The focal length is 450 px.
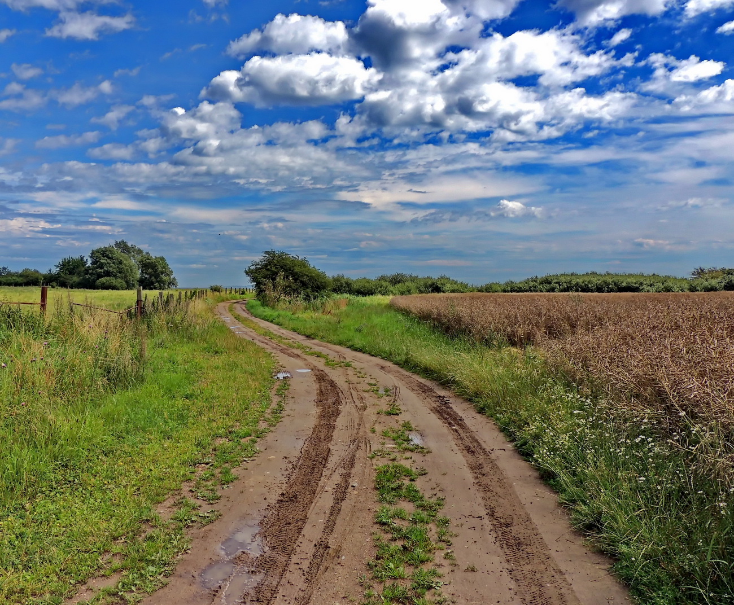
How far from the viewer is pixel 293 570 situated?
12.7 ft

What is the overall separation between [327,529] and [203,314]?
18.3 metres

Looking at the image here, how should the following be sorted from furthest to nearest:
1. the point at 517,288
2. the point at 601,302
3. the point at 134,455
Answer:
the point at 517,288
the point at 601,302
the point at 134,455

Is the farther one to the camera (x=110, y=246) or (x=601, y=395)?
(x=110, y=246)

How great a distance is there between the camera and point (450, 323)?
16.0 m

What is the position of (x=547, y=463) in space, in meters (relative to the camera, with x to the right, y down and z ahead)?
(2.32, 2.06, 5.71)

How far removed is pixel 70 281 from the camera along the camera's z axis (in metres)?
66.2

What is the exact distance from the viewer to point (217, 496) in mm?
5250

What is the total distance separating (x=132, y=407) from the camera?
782 centimetres

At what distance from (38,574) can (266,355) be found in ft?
35.3

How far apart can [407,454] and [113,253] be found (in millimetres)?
74587

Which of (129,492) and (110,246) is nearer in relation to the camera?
(129,492)

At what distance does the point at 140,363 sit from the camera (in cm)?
982

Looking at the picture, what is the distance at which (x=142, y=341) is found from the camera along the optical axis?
34.3 feet

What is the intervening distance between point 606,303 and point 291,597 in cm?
1638

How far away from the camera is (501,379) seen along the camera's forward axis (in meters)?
8.97

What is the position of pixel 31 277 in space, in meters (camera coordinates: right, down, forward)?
(-42.29, -3.17, 56.25)

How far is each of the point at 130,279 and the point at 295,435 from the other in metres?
71.7

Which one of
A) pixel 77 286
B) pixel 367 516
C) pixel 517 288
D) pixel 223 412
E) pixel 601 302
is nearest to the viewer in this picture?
pixel 367 516

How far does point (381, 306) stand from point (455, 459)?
2352 cm

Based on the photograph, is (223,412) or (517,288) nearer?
(223,412)

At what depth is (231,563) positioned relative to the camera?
4004mm

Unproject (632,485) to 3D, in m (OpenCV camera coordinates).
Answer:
(2.77, 1.91, 4.66)
